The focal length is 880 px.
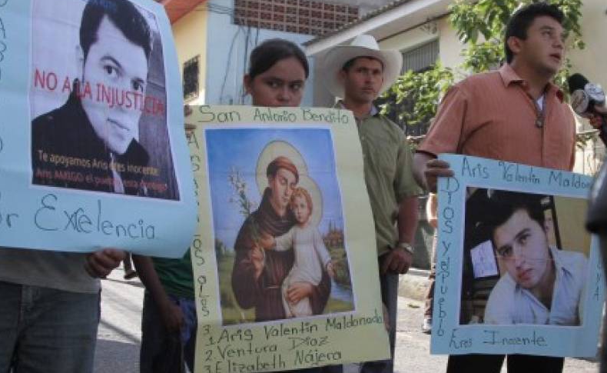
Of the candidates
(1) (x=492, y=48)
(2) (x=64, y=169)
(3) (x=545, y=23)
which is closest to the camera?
(2) (x=64, y=169)

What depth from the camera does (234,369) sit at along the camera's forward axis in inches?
111

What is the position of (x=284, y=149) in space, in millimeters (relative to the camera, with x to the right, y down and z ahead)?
(-66, -130, 3123)

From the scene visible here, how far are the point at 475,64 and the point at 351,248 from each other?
28.4 ft

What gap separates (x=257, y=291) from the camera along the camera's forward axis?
9.64 ft

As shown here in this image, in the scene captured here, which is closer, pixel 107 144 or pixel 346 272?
pixel 107 144

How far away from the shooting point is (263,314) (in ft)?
9.65

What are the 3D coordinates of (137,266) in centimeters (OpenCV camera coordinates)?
(-56, 27, 300)

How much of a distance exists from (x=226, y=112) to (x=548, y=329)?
145 centimetres

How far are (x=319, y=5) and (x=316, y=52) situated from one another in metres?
2.83

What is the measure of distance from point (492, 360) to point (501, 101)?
39.1 inches

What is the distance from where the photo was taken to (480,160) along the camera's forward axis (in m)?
3.25

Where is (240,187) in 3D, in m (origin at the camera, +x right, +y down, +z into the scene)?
(-0.21, 0.00, 3.00)

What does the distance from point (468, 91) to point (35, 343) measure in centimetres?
185

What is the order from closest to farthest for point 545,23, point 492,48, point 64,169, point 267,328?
point 64,169 < point 267,328 < point 545,23 < point 492,48

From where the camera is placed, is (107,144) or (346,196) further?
(346,196)

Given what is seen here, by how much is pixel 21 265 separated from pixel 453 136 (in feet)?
5.58

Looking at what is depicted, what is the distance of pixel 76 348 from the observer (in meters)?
2.63

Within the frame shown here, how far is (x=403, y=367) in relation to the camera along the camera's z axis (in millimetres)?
6600

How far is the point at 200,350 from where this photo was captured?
2.82 m

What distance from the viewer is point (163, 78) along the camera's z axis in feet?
9.05

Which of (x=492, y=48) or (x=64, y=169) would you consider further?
(x=492, y=48)

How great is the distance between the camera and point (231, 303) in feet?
9.48
